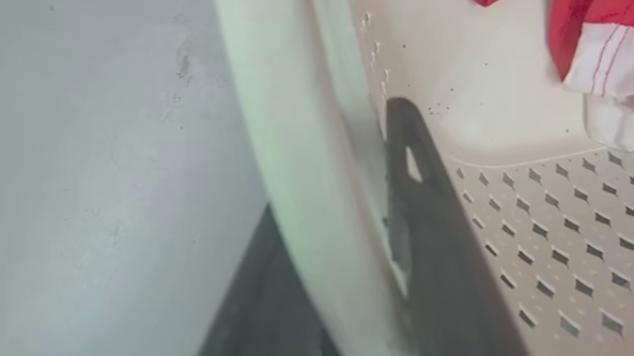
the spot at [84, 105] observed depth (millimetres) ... 495
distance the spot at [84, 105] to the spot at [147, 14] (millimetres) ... 102
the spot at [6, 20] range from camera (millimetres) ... 481
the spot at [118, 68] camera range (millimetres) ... 482
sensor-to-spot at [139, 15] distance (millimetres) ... 465
